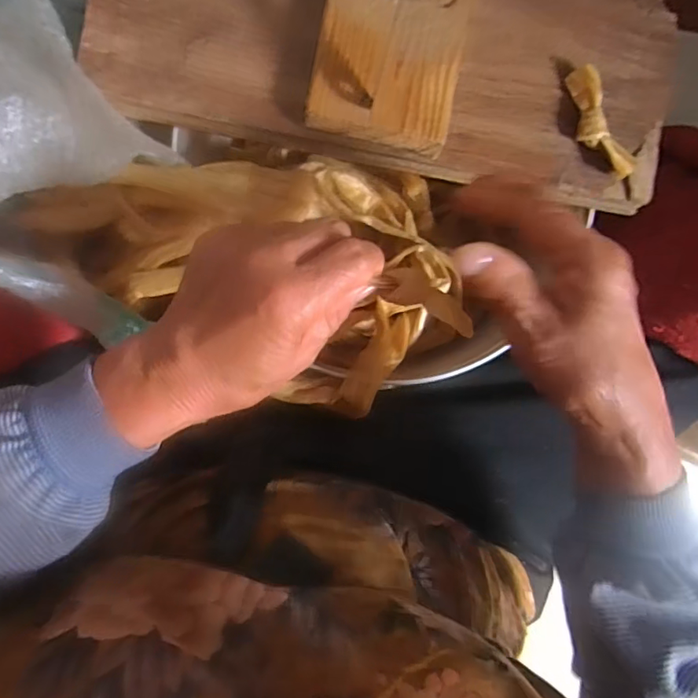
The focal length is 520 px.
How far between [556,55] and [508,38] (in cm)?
3.8

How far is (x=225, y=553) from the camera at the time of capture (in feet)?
0.88

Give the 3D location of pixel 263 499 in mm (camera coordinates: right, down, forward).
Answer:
(-50, 88, 305)

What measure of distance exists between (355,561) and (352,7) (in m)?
0.33

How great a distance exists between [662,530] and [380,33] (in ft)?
1.04

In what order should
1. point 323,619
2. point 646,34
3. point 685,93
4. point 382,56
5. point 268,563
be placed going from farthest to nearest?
point 685,93
point 646,34
point 382,56
point 268,563
point 323,619

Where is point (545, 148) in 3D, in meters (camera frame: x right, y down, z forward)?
(0.135, -0.138, 0.358)

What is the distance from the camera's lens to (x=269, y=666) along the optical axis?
222mm

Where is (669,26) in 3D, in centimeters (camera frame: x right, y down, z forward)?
(22.2, -22.4, 36.2)

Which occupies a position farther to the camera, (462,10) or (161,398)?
(462,10)

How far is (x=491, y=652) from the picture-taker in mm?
244

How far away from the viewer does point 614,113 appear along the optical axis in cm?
36.1

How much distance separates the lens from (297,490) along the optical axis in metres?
0.32

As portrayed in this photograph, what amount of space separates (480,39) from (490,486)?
11.99 inches

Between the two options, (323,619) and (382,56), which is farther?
(382,56)

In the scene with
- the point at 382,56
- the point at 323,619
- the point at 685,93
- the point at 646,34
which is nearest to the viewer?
the point at 323,619

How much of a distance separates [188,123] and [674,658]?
0.40 m

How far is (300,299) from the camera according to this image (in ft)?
0.76

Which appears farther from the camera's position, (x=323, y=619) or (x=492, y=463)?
(x=492, y=463)

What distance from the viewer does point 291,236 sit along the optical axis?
0.803 feet

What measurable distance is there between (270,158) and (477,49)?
0.21m

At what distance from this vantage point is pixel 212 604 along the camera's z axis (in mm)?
241

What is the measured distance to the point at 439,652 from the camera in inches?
9.25
